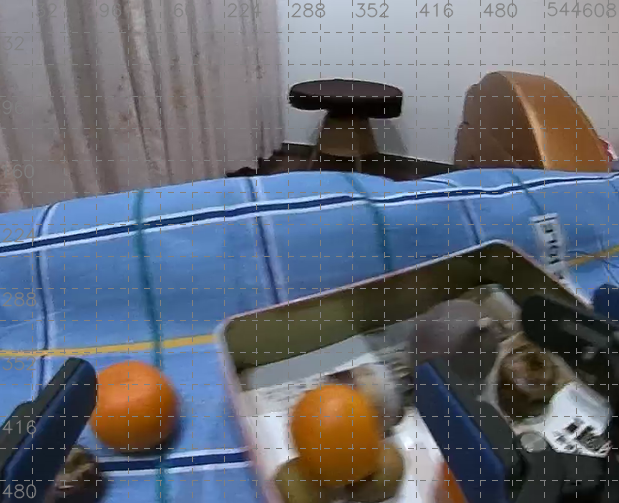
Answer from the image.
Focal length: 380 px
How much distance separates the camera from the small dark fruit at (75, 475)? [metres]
0.122
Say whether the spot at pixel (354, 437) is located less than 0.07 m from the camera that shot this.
no
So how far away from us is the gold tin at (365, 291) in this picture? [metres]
0.204
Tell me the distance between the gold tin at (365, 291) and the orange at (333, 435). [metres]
0.094
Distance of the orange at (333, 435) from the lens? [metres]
0.121
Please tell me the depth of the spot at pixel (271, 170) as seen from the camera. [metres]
2.192
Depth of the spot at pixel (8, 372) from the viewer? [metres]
0.177
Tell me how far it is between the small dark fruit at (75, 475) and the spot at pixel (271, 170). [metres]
2.152
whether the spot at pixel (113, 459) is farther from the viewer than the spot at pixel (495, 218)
no
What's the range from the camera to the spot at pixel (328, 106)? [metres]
1.788
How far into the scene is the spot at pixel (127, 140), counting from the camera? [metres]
1.116
